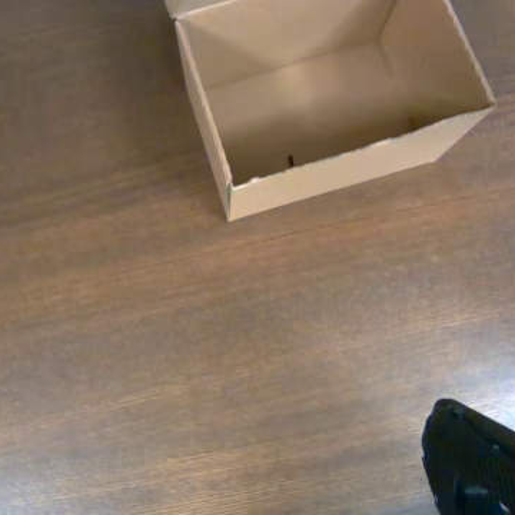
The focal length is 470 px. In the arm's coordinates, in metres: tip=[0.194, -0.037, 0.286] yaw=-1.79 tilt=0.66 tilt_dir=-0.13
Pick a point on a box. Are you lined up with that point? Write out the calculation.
Box: pixel (336, 85)
Going straight down, the gripper lands at: (225, 370)
Offset right in the picture ~ 0.103 m
Offset up in the picture ~ 0.260 m
Picture right, in the arm's axes = (cos(yaw), sin(yaw)) = (cos(-1.79), sin(-1.79)) = (-0.217, -0.976)
Picture up, in the arm's axes = (-sin(yaw), cos(yaw)) = (0.976, -0.217)
Move = offset right * picture right + offset up * picture up = 0.103 * (-0.217, -0.976) + 0.260 * (0.976, -0.217) = (0.231, -0.157) m
Goal = tip + move = (0.194, -0.037) + (0.231, -0.157) = (0.425, -0.194) m
Distance to move = sqrt(0.231**2 + (-0.157)**2) = 0.279 m
Lined up (within 0.02 m)? 0.279 >= 0.02, so no
